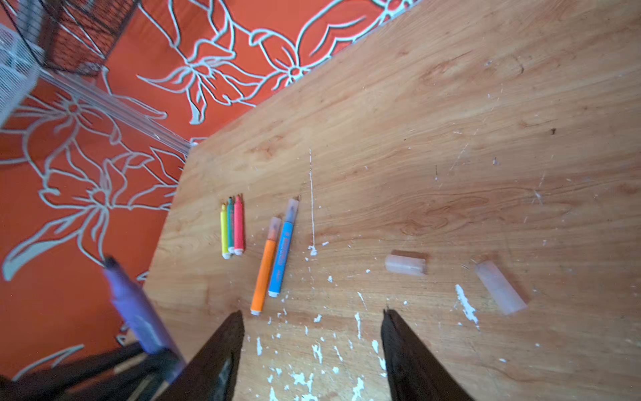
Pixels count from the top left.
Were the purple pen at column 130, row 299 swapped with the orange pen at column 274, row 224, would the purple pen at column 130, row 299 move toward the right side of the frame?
yes
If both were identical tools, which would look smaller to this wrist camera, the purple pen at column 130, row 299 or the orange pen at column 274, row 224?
the orange pen
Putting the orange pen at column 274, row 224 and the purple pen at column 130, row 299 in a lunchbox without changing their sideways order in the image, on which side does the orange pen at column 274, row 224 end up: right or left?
right
